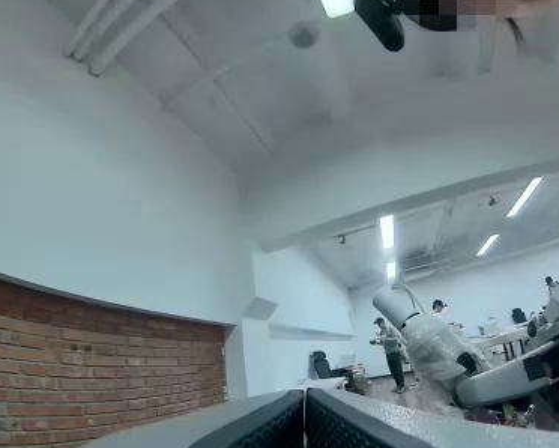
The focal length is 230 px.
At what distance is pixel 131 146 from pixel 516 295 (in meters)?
8.000

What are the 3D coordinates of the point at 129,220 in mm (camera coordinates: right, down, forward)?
(-900, -53, 1287)

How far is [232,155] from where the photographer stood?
2.550 metres

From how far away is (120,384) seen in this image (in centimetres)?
92.2

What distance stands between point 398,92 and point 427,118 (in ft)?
1.707

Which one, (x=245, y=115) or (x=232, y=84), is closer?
(x=232, y=84)

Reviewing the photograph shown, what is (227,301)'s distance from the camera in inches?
70.64

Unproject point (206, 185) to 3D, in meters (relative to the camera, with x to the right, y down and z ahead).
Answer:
(-0.677, -0.367, 2.138)

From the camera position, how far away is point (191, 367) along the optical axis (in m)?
1.366

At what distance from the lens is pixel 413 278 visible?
5.447 metres

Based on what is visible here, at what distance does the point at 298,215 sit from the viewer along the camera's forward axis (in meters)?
2.095

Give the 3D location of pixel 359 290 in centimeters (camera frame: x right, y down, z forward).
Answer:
(222.1, 181.4, 579.6)

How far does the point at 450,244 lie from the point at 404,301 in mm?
6312

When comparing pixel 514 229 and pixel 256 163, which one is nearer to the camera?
pixel 256 163

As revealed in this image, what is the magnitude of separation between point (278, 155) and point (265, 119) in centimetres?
41.0

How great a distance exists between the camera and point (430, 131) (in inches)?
71.68

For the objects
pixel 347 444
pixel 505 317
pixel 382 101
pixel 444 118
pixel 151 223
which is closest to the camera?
pixel 347 444

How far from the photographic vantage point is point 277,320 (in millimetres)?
2358

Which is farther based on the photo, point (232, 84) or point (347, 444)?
point (232, 84)

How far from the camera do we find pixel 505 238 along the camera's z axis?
441.4 cm

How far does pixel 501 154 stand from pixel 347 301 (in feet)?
16.692

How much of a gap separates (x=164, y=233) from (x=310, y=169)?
1456mm

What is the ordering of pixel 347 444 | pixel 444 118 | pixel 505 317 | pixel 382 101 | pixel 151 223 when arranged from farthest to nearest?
pixel 505 317
pixel 382 101
pixel 444 118
pixel 151 223
pixel 347 444
